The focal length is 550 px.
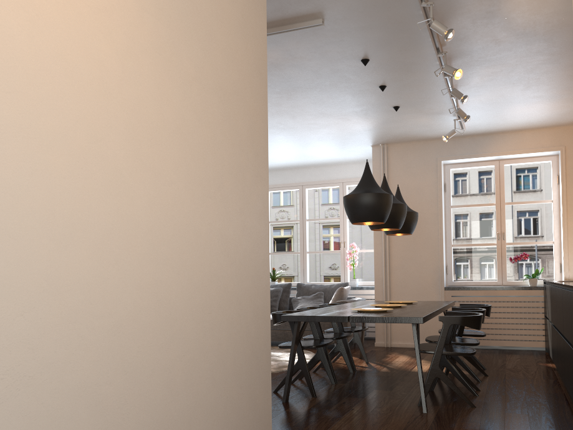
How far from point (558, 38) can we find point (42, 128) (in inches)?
164

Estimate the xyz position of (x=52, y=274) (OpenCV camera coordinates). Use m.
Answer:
(-0.59, 0.15, 1.40)

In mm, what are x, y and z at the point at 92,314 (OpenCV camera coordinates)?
(-537, 276, 1518)

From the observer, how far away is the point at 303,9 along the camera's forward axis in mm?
3870

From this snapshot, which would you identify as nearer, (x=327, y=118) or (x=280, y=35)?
(x=280, y=35)

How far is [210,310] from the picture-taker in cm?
211

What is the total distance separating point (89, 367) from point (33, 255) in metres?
0.36

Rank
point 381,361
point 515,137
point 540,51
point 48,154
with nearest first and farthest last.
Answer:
point 48,154, point 540,51, point 381,361, point 515,137

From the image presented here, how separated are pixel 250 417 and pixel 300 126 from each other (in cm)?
482

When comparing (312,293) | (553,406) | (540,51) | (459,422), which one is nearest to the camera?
(459,422)

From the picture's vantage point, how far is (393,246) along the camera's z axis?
753 centimetres

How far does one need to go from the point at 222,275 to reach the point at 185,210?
361 mm

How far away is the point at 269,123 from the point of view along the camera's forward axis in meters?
6.62

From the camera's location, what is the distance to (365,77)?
5.16 m

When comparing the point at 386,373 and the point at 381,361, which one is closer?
the point at 386,373

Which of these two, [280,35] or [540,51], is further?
[540,51]

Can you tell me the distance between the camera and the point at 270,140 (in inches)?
292

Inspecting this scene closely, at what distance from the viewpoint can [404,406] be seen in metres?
3.98

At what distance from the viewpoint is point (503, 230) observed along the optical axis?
7.23 metres

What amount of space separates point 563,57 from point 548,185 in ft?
176

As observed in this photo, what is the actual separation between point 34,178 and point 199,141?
32.5 inches

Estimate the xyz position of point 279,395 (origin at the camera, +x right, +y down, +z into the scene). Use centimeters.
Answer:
(-6, 149, 445)

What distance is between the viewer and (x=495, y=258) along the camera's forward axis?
178 feet
